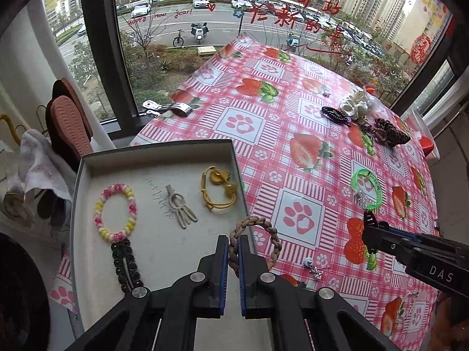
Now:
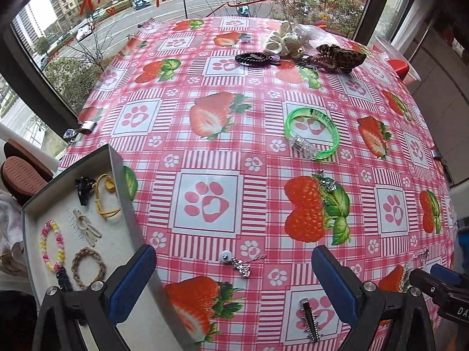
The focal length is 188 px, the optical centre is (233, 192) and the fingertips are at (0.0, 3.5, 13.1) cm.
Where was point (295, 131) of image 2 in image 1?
[358, 185]
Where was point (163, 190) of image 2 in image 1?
[266, 198]
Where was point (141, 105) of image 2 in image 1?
[246, 115]
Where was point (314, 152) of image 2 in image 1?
[365, 203]
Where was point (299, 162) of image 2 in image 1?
[356, 207]
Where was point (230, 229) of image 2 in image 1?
[313, 242]
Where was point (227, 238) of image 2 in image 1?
[310, 249]
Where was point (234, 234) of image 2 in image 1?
[314, 246]
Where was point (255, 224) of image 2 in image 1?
[328, 243]
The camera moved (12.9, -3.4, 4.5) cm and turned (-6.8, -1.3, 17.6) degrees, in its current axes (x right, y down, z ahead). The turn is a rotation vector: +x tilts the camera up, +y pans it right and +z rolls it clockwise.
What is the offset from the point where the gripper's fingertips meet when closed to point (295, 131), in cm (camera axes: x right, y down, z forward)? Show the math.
In image 1: (358, 185)
Lens distortion: too large to triangulate
Depth by eye ≈ 23.2 cm
Right of the camera ≈ 8.3 cm
Down from the camera ≈ -8.2 cm
Offset = (right, down, depth) - fingertips = (8.3, -8.2, 23.2) - (0.0, 3.5, 13.1) = (8.3, -11.7, 10.1) cm
Between the fingers? no
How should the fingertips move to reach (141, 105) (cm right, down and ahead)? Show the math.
In image 1: (246, 115)
Lens distortion: too large to triangulate
Depth by eye ≈ 25.1 cm
Right of the camera ≈ -14.7 cm
Down from the camera ≈ -14.0 cm
Offset = (right, down, depth) - fingertips = (-14.7, -14.0, 25.1) - (0.0, 3.5, 13.1) = (-14.7, -17.5, 12.0) cm
Between the fingers? no
